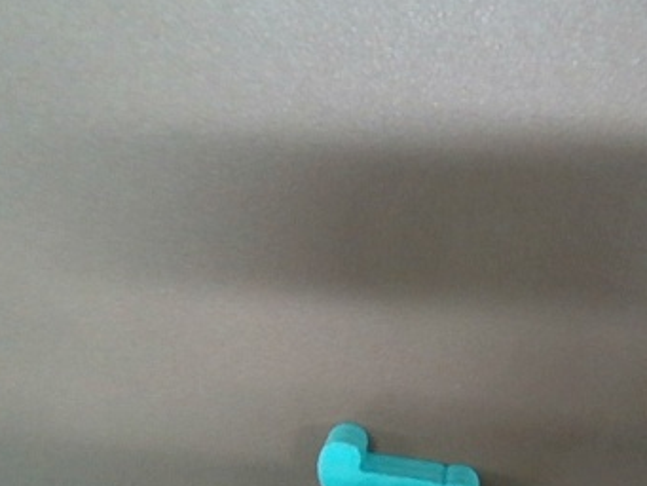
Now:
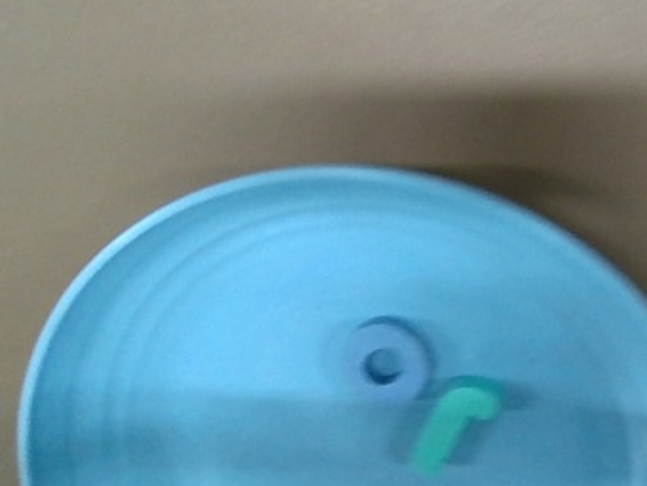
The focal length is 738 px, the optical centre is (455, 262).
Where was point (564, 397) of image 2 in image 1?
out of view
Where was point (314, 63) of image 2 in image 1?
out of view
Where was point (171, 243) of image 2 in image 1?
out of view
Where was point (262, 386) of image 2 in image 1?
out of view
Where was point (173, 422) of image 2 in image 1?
out of view
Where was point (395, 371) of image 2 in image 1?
out of view
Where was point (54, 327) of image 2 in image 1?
out of view
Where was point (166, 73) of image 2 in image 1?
out of view
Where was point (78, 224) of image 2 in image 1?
out of view
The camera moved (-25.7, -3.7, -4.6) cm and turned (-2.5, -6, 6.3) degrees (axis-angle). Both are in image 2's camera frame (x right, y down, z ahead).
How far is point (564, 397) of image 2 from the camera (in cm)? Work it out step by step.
Same point in image 1: out of view, so can't triangulate
Depth by eye ≈ 20.5 cm
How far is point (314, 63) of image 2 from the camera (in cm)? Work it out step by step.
Same point in image 1: out of view, so can't triangulate
Depth by eye ≈ 18.9 cm
